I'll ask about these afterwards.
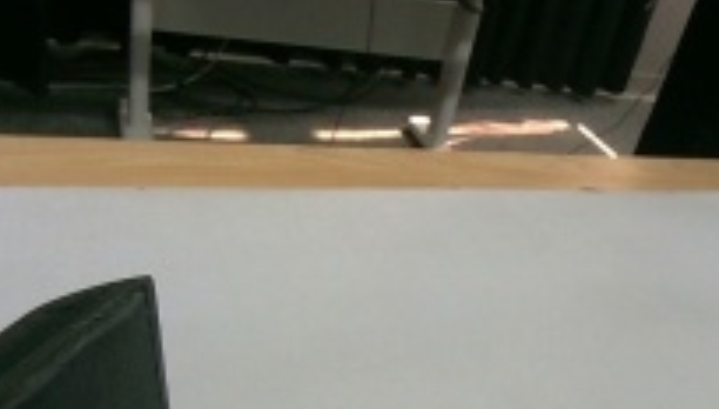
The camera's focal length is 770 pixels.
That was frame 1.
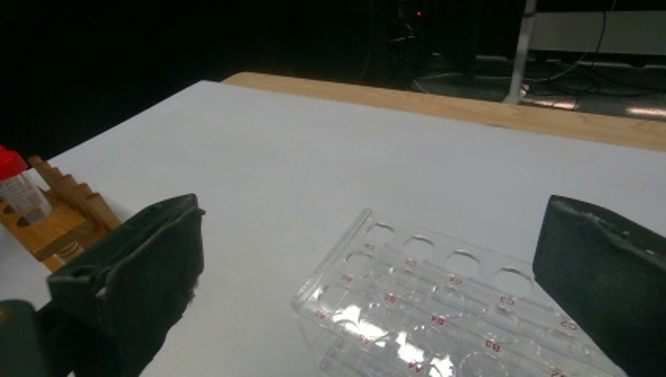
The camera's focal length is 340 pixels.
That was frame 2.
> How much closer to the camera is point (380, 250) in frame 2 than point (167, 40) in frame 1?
203cm
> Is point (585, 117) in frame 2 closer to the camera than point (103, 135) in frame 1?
Yes
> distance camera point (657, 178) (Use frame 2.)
29cm
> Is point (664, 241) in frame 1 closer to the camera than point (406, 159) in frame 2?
No
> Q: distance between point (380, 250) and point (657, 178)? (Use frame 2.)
28cm
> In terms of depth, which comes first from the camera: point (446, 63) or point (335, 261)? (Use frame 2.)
Point (335, 261)
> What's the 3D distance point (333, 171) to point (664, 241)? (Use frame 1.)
24cm
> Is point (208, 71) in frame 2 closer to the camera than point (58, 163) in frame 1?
No
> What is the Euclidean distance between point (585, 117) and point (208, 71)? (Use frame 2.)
129cm
